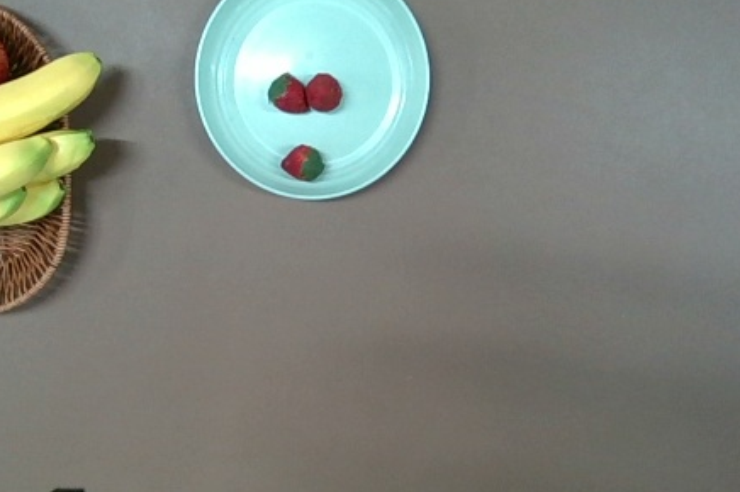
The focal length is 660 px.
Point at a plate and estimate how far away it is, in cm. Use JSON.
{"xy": [252, 12], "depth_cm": 55.7}
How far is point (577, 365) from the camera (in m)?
0.628
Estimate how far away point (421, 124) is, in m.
0.582
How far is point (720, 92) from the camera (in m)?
0.570
